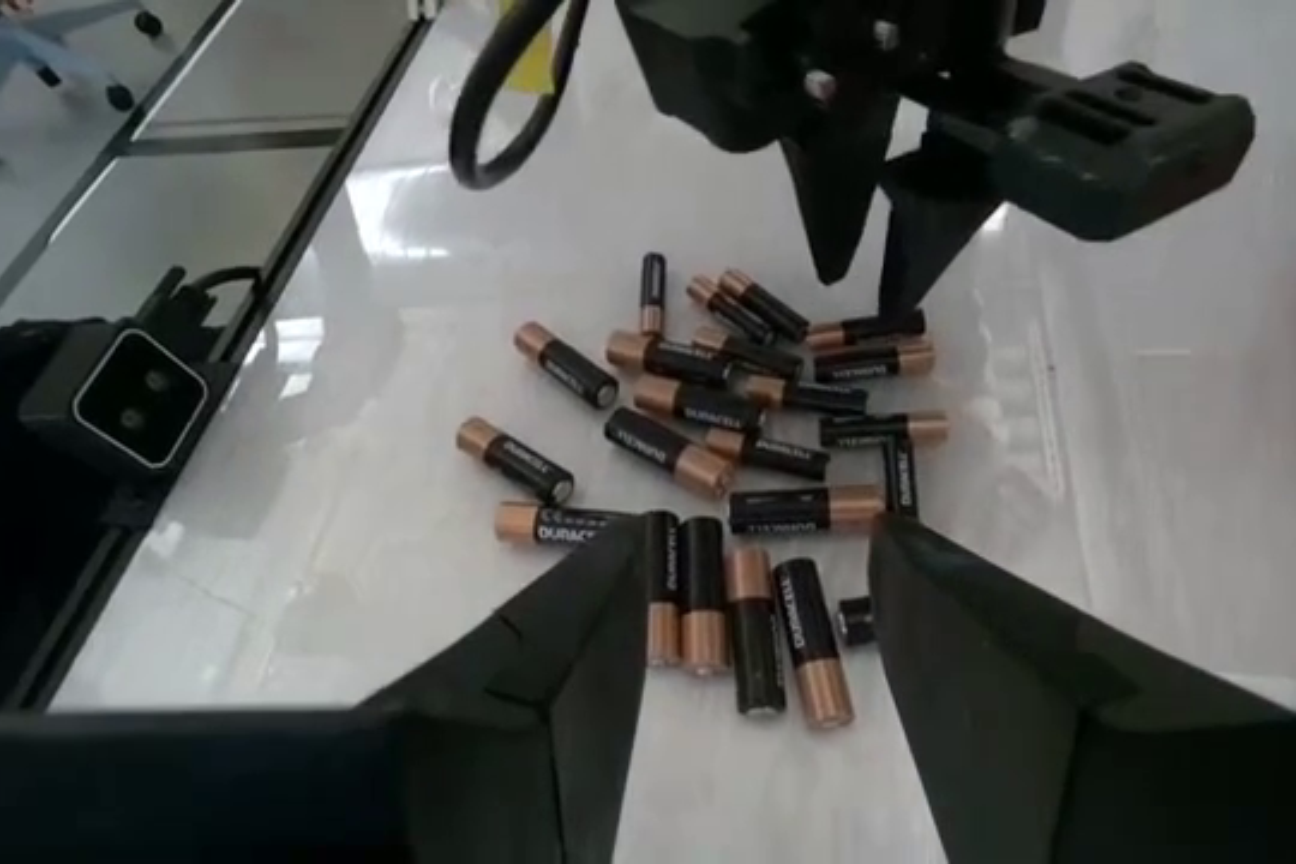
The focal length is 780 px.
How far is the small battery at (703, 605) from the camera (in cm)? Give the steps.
Real span ≈ 4.8 cm
Endpoints: (701, 519), (706, 675)
Apparent span = √((706 - 701)² + (675 - 519)²) = 156 px
Depth = focal length · real span / apparent span = 780 · 4.8 / 156 = 24.0 cm
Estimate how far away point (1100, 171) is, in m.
0.17
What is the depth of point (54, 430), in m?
0.28
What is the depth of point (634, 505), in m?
0.27
